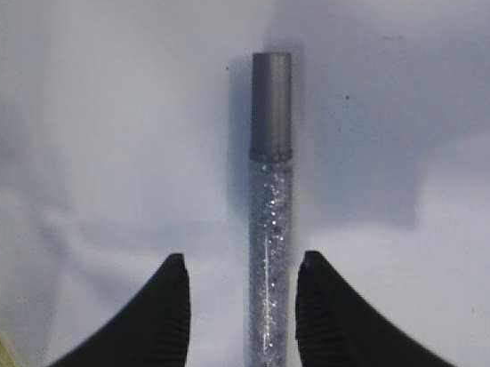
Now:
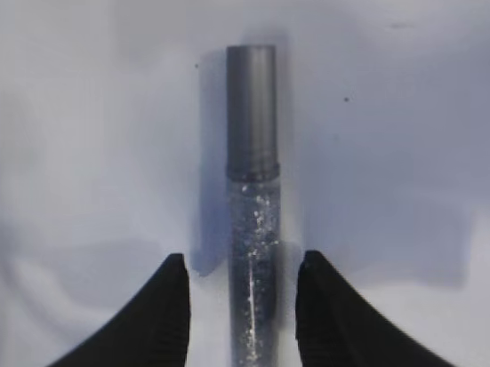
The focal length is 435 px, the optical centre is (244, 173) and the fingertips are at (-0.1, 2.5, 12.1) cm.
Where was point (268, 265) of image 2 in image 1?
[282, 231]
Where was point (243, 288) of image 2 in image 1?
[259, 251]
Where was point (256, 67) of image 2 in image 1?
[276, 69]
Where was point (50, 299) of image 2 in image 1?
[96, 262]
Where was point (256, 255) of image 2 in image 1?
[272, 223]
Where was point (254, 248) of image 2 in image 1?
[271, 217]
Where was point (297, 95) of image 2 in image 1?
[309, 94]
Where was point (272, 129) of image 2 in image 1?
[287, 119]
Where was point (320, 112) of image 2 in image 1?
[328, 108]
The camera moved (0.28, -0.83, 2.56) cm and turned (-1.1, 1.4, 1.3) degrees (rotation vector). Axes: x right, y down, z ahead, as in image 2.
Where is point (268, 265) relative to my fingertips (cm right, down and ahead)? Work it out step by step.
Same point in image 1: (282, 231)
Lens distortion: small
With the camera's turn undone = (282, 231) rotated by (1.1, -1.4, -1.3) degrees = (272, 222)
Parallax in y = 222 - 265 = -43 px
Pixels from centre = 222 - 173 = 49 px
Depth = (focal length × move down - pixels from centre × move ahead) / parallax = (435 × (-0.83) - 49 × 2.56) / (-43) = (-361.05 - 125.44) / (-43) = -486.49 / (-43) = 11.3 cm
Right of the camera = (x - centre x) × depth / focal length = (268 - 244) × 11.3 / 435 = 0.6 cm
Down from the camera = (y - centre y) × depth / focal length = (265 - 173) × 11.3 / 435 = 2.4 cm
Offset = (right, down, depth) - fingertips = (0.6, 2.4, 11.3) - (-0.1, 2.5, 12.1) = (0.7, -0.1, -0.8) cm
Would closing now pinch that exact spot? yes
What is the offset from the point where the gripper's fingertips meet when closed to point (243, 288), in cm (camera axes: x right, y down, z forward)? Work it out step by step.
Same point in image 1: (259, 251)
Lens distortion: small
With the camera's turn undone = (259, 251) rotated by (1.1, -1.4, -1.3) degrees = (250, 242)
Parallax in y = 242 - 288 = -46 px
Pixels from centre = 242 - 173 = 69 px
Depth = (focal length × move down - pixels from centre × move ahead) / parallax = (435 × (-0.83) - 69 × 2.56) / (-46) = (-361.05 - 176.64) / (-46) = -537.69 / (-46) = 11.7 cm
Right of the camera = (x - centre x) × depth / focal length = (243 - 244) × 11.7 / 435 = 0.0 cm
Down from the camera = (y - centre y) × depth / focal length = (288 - 173) × 11.7 / 435 = 3.1 cm
Offset = (right, down, depth) - fingertips = (0.0, 3.1, 11.7) - (-0.1, 2.5, 12.1) = (0.1, 0.6, -0.4) cm
Would closing now pinch that exact spot? yes
